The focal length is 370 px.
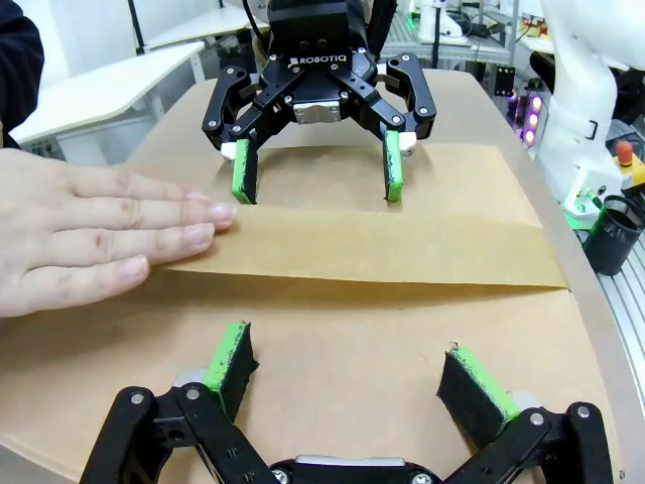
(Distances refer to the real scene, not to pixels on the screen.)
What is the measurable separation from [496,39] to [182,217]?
1.782 metres

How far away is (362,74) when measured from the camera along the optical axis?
224 millimetres

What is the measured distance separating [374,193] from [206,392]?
0.544 feet

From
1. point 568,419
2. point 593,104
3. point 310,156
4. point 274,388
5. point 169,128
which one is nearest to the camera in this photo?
point 568,419

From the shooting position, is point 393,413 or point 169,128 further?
point 169,128

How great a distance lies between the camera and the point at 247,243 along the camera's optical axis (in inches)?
7.19

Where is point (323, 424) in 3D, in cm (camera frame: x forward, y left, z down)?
(12.9, 0.0, 6.7)

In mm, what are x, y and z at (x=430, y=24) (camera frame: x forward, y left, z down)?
(1282, -447, -922)

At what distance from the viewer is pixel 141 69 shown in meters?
0.956

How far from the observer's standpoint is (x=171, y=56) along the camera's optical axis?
1.001 m

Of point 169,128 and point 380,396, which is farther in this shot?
point 169,128

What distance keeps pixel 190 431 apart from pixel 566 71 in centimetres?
62.5

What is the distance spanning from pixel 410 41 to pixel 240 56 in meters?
1.448

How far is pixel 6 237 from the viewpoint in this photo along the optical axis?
107 millimetres

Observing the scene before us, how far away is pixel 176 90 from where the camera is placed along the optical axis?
166.8 centimetres

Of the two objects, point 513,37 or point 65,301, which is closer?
point 65,301

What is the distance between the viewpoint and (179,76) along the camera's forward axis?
5.467ft

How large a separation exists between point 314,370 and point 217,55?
256.6 cm

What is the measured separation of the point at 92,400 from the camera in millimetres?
137

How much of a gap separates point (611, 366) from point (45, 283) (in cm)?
37.4

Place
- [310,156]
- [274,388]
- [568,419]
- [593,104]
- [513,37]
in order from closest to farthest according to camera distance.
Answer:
[568,419]
[274,388]
[310,156]
[593,104]
[513,37]

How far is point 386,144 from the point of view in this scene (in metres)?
0.211

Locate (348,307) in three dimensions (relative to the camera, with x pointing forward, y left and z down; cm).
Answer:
(16.9, -1.2, 2.8)
